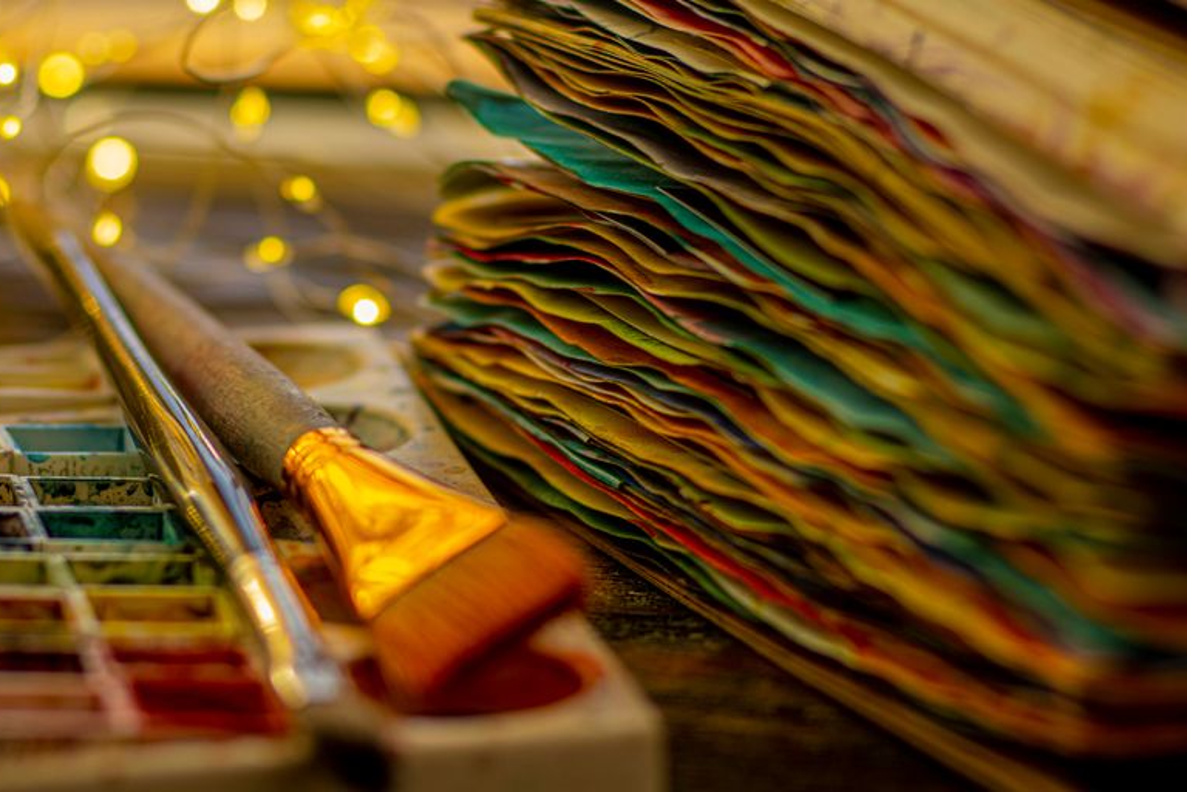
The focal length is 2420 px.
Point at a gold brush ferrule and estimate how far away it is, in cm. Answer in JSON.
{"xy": [380, 515], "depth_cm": 31.1}
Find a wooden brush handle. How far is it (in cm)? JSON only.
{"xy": [218, 372], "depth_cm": 35.5}
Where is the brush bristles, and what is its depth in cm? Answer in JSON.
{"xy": [475, 607], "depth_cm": 28.6}
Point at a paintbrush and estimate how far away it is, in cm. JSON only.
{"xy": [362, 503], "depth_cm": 31.4}
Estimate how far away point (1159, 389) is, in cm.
25.6
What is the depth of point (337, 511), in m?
0.316
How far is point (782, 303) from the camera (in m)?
0.310
